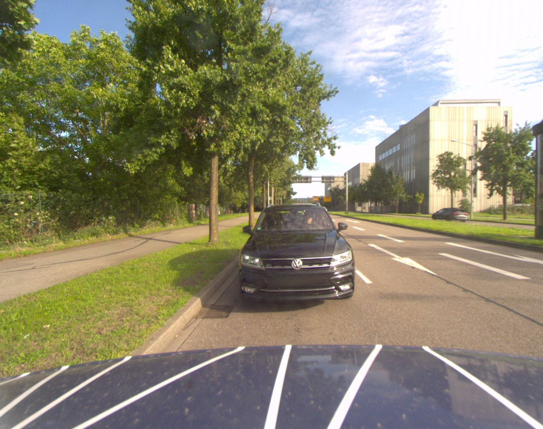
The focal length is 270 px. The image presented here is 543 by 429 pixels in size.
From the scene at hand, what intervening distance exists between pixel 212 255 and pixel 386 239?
846 cm

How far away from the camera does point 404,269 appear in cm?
666

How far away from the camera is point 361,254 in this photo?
8.92 metres

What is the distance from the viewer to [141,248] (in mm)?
10650

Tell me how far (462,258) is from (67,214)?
1398 centimetres

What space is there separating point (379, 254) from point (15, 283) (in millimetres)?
9421

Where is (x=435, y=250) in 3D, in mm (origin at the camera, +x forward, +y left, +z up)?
(9229, -5923, -1300)

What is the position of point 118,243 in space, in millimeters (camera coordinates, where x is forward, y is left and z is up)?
(11577, 6327, -1209)

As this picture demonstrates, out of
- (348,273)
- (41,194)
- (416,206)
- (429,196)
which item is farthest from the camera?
(416,206)

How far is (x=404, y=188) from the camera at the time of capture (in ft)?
188

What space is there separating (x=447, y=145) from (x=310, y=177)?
3449 cm

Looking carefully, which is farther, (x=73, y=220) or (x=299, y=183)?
(x=299, y=183)

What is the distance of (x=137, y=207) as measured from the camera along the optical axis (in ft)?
47.1

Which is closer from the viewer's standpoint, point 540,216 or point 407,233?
point 540,216

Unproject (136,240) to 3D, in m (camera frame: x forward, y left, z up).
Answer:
(12.64, 6.12, -1.18)

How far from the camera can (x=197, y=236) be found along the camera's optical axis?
1472 cm

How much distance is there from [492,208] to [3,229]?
7135cm

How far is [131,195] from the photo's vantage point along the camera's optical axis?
46.9 feet

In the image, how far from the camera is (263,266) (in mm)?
3935

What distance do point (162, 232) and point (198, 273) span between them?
34.6 ft

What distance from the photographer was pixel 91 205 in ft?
44.9

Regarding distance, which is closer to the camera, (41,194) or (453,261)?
(453,261)

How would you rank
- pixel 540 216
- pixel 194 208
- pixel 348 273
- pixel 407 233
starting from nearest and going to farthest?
pixel 348 273, pixel 540 216, pixel 407 233, pixel 194 208
